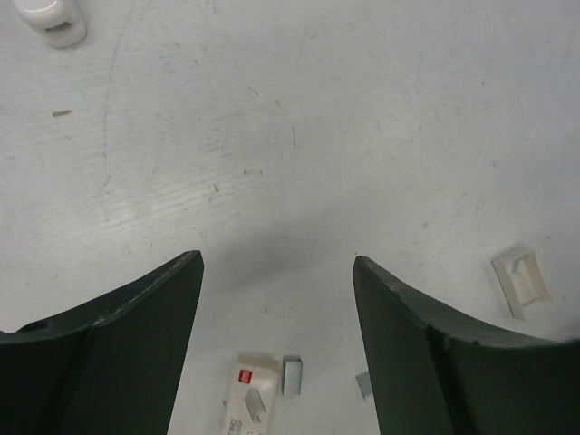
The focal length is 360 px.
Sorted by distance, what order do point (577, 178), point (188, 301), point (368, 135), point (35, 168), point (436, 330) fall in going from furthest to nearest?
1. point (577, 178)
2. point (368, 135)
3. point (35, 168)
4. point (188, 301)
5. point (436, 330)

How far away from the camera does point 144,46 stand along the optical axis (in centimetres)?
24.6

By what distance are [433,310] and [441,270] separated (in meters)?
0.214

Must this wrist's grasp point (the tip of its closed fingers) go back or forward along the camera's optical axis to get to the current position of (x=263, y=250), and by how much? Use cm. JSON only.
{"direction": "forward", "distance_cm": 10.8}

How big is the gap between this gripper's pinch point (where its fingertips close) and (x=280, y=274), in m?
0.112

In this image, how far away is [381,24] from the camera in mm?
278

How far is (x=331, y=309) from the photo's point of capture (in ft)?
0.871

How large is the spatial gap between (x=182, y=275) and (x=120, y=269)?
0.455 ft

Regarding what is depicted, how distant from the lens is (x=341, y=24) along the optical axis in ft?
0.893

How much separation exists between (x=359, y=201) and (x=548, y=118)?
0.189m

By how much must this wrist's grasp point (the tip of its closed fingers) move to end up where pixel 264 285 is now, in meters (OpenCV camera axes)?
(-0.012, 0.029, 0.108)

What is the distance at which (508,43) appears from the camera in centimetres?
29.9

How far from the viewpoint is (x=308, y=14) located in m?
0.268

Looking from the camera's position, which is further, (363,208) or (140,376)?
(363,208)

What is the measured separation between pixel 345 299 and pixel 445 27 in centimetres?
23.4

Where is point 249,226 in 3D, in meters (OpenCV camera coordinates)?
(-0.028, 0.003, 0.256)

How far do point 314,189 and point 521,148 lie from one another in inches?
7.31

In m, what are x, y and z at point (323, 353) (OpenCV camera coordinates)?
(0.027, 0.098, 0.264)

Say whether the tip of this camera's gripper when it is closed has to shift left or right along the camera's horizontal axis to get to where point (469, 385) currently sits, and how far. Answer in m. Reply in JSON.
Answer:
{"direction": "right", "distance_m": 0.033}

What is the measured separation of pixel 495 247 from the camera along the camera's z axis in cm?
29.2

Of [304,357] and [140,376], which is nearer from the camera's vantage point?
[140,376]

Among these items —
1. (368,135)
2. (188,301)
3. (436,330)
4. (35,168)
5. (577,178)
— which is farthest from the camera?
(577,178)

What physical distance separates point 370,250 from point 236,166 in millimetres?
118

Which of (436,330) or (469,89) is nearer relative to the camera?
(436,330)

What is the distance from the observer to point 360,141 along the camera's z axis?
0.273 meters

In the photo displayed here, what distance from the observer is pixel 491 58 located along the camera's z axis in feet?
0.969

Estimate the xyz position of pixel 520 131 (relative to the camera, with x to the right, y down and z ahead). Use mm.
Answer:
(197, -76, 299)
